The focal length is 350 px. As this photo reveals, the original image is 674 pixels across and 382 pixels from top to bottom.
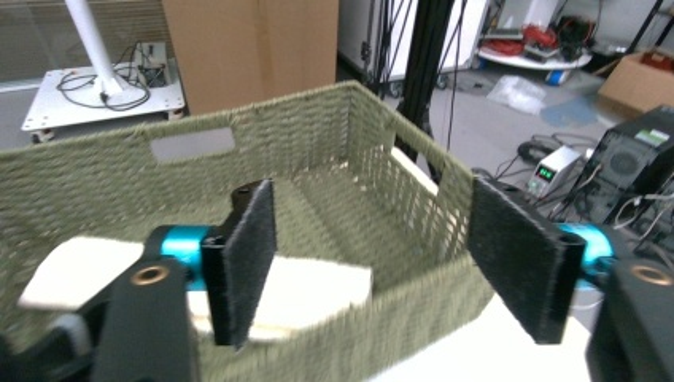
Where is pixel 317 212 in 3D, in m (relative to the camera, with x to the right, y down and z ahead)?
(-0.022, 0.025, 0.395)

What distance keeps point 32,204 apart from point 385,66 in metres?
0.98

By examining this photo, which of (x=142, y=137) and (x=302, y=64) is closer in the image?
(x=142, y=137)

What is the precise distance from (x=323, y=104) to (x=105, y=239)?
0.889 ft

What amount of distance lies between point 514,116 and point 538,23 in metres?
0.99

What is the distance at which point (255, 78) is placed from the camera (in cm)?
165.8

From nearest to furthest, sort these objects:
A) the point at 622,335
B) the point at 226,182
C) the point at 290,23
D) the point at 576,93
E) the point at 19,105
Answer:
1. the point at 622,335
2. the point at 226,182
3. the point at 290,23
4. the point at 19,105
5. the point at 576,93

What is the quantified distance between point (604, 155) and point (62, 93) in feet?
8.14

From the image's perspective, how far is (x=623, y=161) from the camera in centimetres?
117.0

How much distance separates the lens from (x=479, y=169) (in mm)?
1619

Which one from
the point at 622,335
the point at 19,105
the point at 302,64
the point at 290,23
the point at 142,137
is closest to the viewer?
the point at 622,335

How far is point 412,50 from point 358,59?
1.01 m

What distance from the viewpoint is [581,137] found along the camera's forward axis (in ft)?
6.04

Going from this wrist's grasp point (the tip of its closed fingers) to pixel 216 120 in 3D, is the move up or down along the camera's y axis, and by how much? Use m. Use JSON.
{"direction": "up", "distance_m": 0.076}

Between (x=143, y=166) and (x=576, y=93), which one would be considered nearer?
(x=143, y=166)

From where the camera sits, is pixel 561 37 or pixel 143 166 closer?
pixel 143 166

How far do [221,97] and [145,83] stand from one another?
0.52 meters

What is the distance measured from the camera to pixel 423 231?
348 mm

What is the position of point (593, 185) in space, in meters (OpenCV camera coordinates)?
(0.957, -0.019, 1.276)

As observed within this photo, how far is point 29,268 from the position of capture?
325 millimetres

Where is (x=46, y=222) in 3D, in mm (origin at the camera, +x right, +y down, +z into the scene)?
(-281, 31, 332)

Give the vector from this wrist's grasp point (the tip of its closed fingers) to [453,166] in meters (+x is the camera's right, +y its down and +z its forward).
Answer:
(0.089, -0.027, 0.176)

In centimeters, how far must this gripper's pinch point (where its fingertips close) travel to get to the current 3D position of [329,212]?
28.5

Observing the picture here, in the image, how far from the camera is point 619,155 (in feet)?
3.86

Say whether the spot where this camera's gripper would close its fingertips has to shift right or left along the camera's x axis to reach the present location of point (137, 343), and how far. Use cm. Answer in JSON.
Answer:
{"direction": "left", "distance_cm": 3.9}

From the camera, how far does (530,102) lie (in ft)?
6.86

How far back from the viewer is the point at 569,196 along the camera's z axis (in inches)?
52.52
